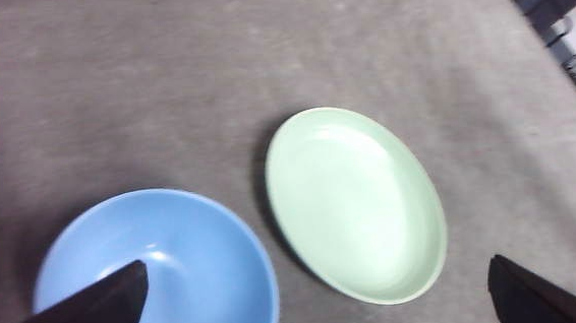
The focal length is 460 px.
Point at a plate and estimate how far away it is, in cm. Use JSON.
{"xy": [355, 205], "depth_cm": 45.5}
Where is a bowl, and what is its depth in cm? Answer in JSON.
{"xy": [181, 293], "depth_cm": 32.4}
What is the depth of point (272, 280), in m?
0.32
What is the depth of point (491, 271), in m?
0.12
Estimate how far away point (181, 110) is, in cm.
40.5
